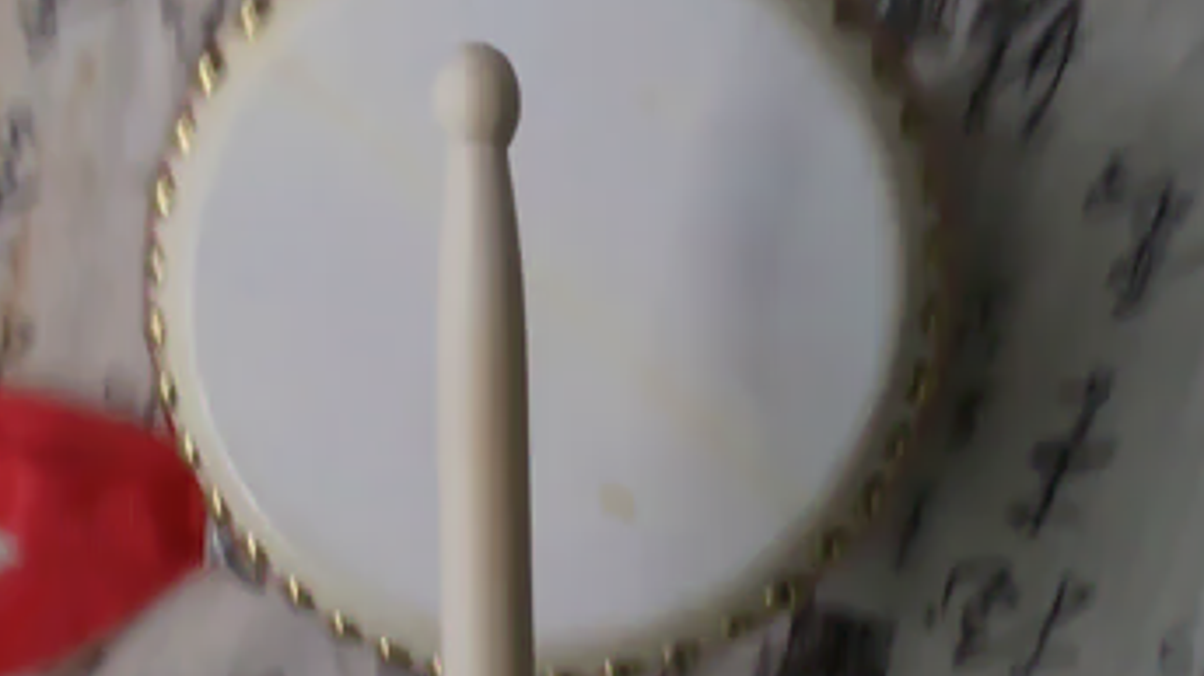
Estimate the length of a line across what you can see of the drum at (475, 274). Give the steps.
Physical size ~ 15.8 cm
Edges: (148, 274), (939, 274)
Size in pixels = 939 - 148 = 791 px
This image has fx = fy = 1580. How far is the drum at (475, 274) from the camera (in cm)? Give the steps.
Depth = focal length * physical size / size in pixels = 1580 * 15.8 / 791 = 31.6 cm
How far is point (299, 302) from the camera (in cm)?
31.4
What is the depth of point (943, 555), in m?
0.43
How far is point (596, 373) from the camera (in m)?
0.31
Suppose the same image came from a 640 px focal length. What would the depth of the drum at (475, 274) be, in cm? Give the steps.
Depth = focal length * physical size / size in pixels = 640 * 15.8 / 791 = 12.8 cm
